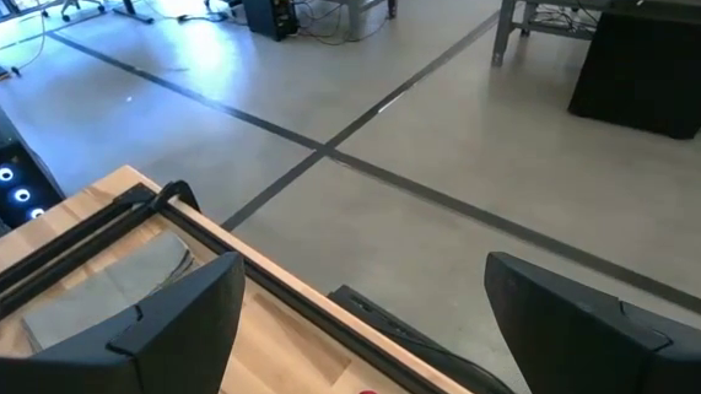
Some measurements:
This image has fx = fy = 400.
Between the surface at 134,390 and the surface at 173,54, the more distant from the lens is the surface at 173,54.
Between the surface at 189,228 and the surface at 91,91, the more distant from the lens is the surface at 91,91.
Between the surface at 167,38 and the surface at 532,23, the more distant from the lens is the surface at 167,38.
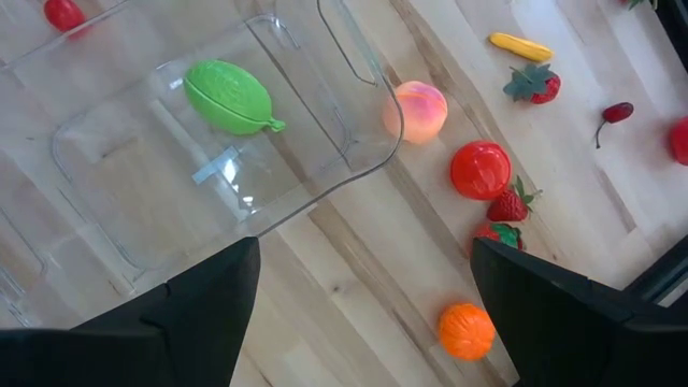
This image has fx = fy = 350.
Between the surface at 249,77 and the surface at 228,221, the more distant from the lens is the surface at 228,221.
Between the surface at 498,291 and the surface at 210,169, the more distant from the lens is the surface at 210,169.
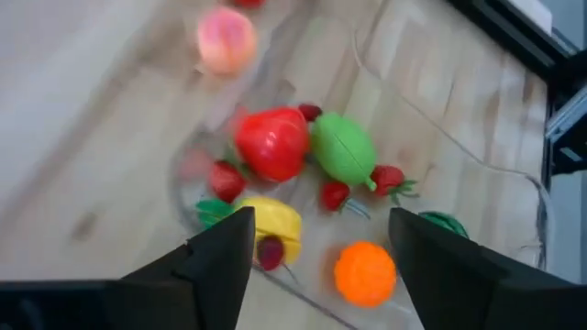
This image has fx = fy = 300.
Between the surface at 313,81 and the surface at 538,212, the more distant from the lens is the surface at 538,212.
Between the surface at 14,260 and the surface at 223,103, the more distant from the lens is the surface at 223,103.
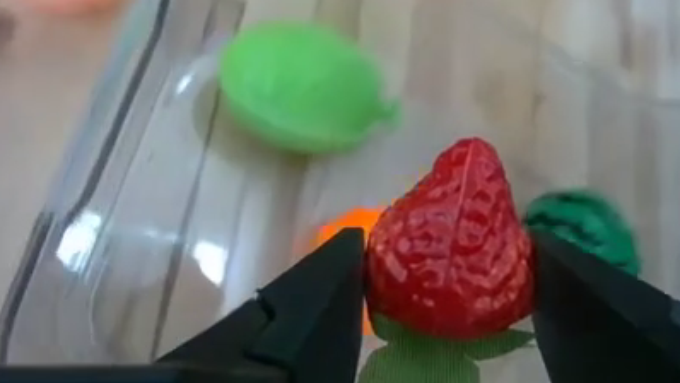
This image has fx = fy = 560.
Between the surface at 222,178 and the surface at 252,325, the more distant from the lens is the surface at 222,178.
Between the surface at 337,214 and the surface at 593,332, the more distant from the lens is the surface at 337,214.
